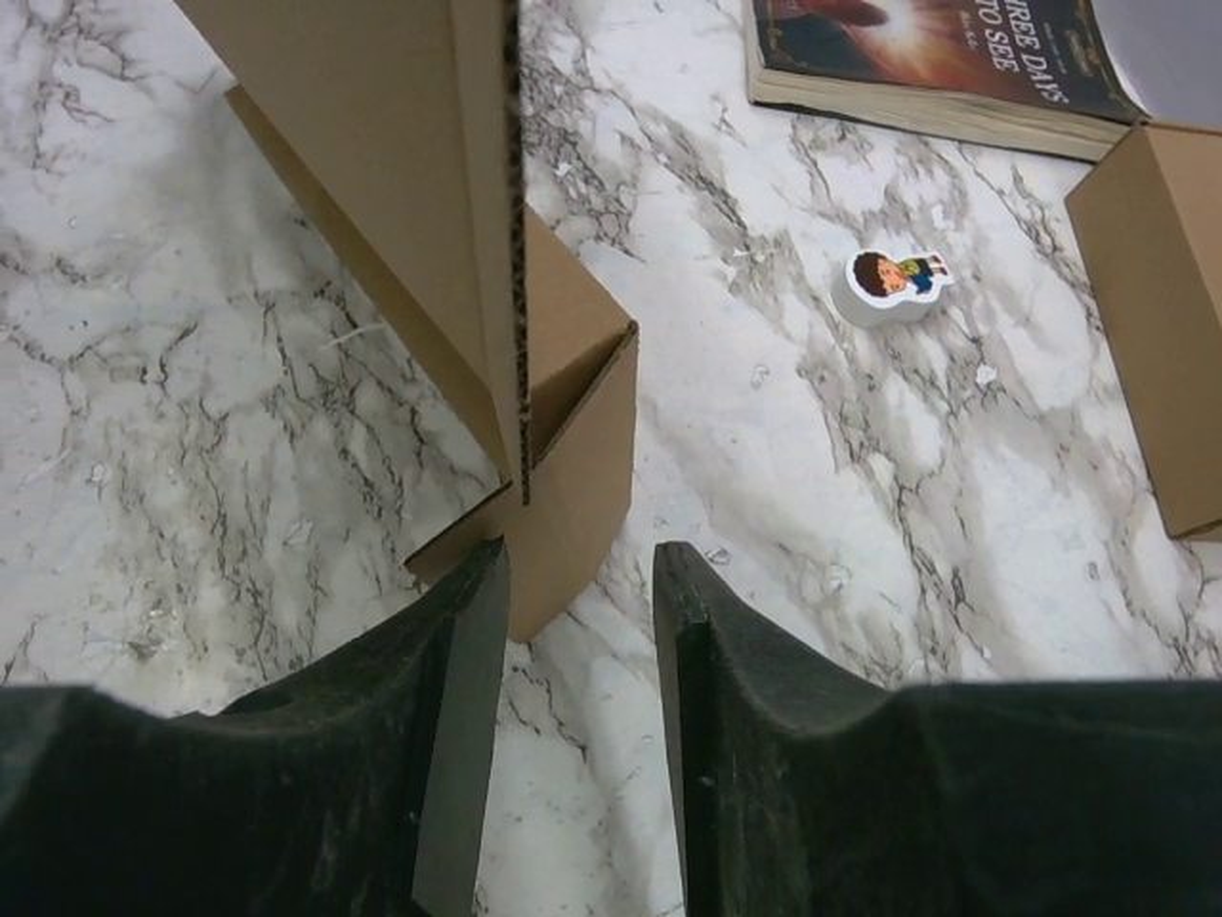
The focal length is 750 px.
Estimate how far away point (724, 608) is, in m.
0.10
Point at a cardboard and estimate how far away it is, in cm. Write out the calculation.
Position in the image: (1148, 209)
Edges: (1144, 125), (1144, 457)
Span in the image = 457 - 125 = 332 px
Physical span: about 14.8 cm
Depth = focal length * physical span / span in the image = 750 * 14.8 / 332 = 33.4 cm
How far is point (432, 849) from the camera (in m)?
0.09
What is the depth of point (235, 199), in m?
0.30
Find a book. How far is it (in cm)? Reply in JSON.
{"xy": [1016, 75], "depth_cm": 39.0}
